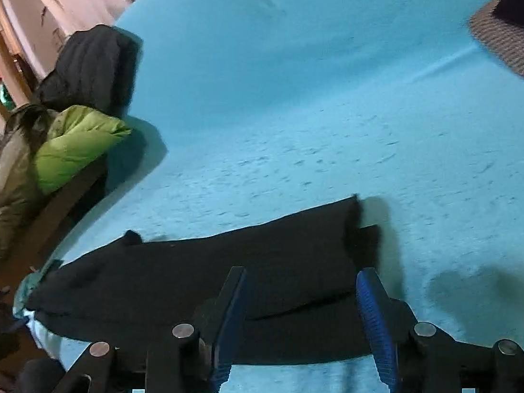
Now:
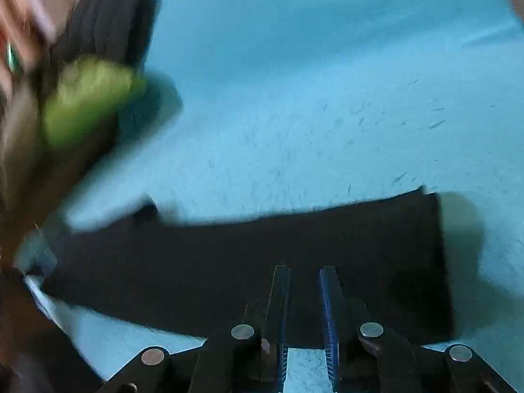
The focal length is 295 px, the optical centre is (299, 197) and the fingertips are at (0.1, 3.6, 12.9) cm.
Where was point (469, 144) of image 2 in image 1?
[413, 173]
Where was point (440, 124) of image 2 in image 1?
[389, 156]
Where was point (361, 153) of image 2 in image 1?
[315, 188]
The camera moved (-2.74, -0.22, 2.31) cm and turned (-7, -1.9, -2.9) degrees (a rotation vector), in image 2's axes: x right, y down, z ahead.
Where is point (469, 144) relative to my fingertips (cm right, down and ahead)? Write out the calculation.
Match in image 1: (413, 173)
Lens distortion: too large to triangulate
Depth by eye ≈ 20.6 cm
Right of the camera ≈ 13.7 cm
Down from the camera ≈ -4.2 cm
Offset = (right, down, depth) - fingertips = (13.7, -4.2, 20.6) - (0.1, 3.6, 12.9) = (13.6, -7.8, 7.7) cm
Between the fingers? no
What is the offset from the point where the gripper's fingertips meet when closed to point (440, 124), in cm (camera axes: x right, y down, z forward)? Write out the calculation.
Match in image 1: (389, 156)
Lens distortion: too large to triangulate
Depth by eye ≈ 24.1 cm
Right of the camera ≈ 12.8 cm
Down from the camera ≈ -6.7 cm
Offset = (right, down, depth) - fingertips = (12.8, -6.7, 24.1) - (0.1, 3.6, 12.9) = (12.7, -10.3, 11.2) cm
Between the fingers? no
